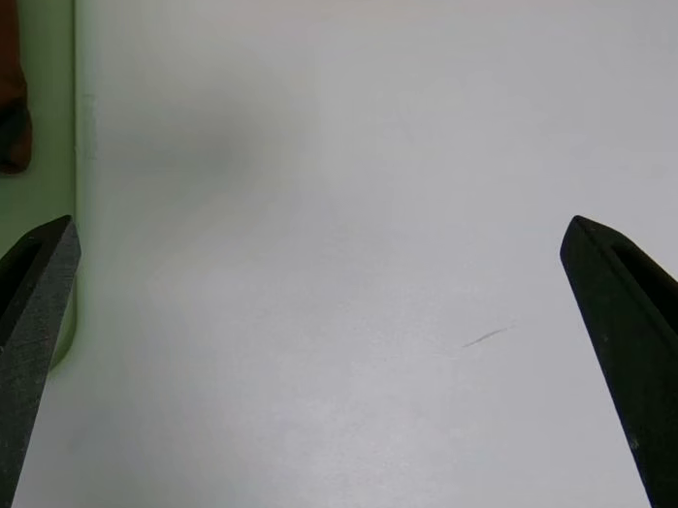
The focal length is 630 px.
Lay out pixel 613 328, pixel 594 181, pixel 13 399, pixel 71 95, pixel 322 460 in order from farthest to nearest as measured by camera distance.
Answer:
pixel 594 181 → pixel 322 460 → pixel 71 95 → pixel 613 328 → pixel 13 399

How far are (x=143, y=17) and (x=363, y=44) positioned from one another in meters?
0.109

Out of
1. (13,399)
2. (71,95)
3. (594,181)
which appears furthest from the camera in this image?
(594,181)

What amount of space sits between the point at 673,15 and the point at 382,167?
0.172 m

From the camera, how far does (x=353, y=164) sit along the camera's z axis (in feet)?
1.043

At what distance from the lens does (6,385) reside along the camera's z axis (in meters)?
0.080

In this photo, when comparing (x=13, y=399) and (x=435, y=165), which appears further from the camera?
(x=435, y=165)

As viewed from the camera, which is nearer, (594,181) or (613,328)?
(613,328)

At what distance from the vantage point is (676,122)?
1.140ft

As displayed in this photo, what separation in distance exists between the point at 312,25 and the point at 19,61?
144 mm

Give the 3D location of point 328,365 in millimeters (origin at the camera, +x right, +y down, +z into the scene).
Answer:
(-6, 56, 315)

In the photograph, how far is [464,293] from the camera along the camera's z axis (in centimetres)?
32.7

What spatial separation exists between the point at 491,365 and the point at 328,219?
0.365ft

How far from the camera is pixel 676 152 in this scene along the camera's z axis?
1.139 ft

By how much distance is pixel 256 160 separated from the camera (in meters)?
0.310

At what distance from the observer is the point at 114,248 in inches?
11.70

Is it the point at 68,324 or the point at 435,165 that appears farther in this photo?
the point at 435,165

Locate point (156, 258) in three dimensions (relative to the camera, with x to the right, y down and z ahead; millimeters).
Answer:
(-90, 2, 301)

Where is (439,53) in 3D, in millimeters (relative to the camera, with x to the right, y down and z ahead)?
(49, -101, 326)

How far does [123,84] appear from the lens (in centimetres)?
29.8

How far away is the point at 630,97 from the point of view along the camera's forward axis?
0.343 m

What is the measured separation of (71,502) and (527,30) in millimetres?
329

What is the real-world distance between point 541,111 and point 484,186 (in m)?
0.049
